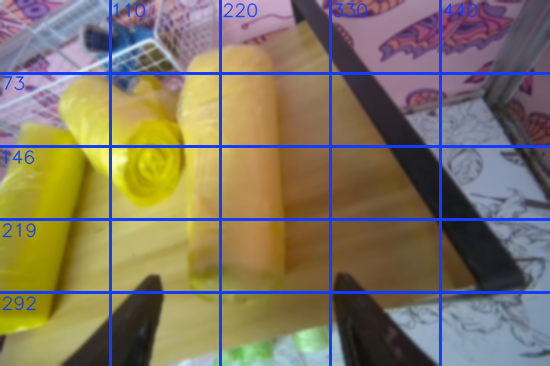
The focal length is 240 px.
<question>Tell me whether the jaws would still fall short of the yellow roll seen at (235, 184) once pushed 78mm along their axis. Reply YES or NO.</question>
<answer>NO.</answer>
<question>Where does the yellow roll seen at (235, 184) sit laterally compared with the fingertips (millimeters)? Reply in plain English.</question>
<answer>Maybe 6mm to the left.</answer>
